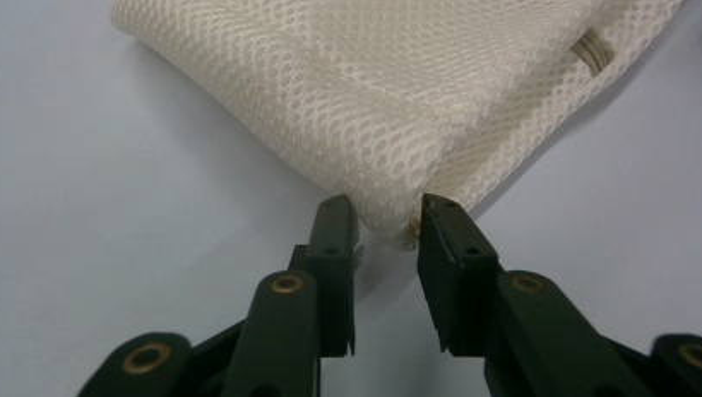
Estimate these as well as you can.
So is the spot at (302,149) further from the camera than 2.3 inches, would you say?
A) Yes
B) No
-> A
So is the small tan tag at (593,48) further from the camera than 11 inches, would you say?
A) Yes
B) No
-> B
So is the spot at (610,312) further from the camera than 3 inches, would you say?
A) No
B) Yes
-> B
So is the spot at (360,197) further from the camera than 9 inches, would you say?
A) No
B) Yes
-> A
